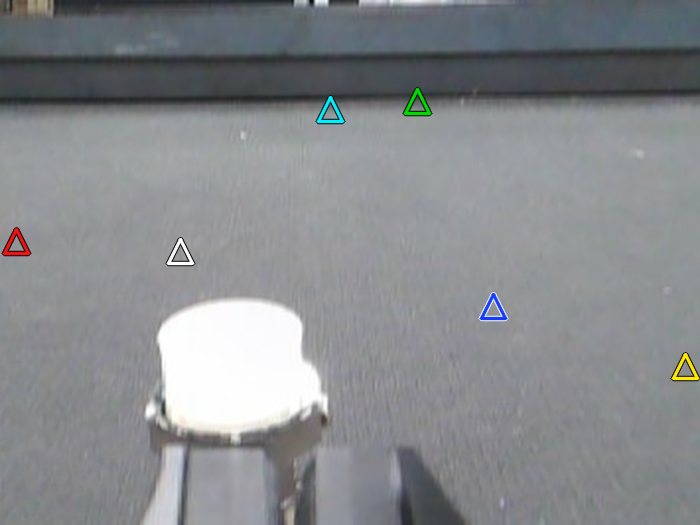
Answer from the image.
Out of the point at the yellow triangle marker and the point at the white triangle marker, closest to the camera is the point at the yellow triangle marker.
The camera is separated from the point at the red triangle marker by 59 cm.
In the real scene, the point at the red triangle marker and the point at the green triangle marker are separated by 41 cm, point to point.
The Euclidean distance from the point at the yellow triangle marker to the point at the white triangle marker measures 28 cm.
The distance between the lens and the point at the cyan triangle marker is 85 cm.
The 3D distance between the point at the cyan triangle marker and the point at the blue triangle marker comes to 39 cm.
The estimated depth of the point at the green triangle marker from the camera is 88 cm.
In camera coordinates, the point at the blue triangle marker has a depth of 51 cm.
